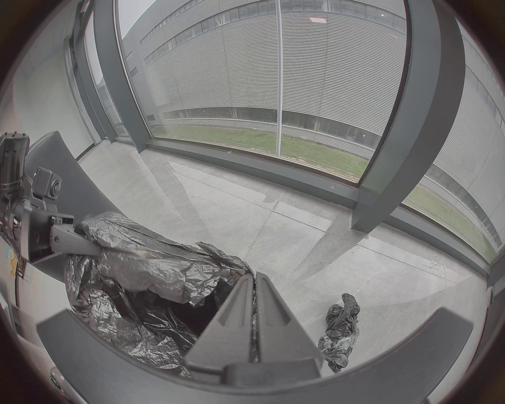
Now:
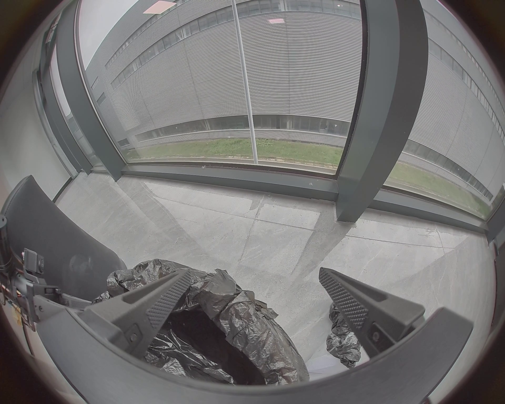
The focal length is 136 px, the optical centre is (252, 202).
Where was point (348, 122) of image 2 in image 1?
[377, 135]
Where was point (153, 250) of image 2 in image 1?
[167, 223]
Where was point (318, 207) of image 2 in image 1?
[335, 212]
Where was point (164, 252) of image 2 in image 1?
[178, 226]
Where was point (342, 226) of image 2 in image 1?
[355, 234]
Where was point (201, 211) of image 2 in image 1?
[221, 193]
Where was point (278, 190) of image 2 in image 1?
[299, 188]
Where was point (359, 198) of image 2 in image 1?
[377, 210]
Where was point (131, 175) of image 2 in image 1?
[155, 149]
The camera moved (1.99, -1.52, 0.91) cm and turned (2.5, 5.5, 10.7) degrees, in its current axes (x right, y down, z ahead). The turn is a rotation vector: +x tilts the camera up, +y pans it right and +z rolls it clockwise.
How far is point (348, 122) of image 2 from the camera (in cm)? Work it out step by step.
In image 1: (377, 135)
Lens distortion: too large to triangulate
Depth by eye ~ 30.5 cm
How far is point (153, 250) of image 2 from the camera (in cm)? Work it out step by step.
In image 1: (167, 223)
Lens distortion: too large to triangulate
Depth by eye ~ 40.0 cm
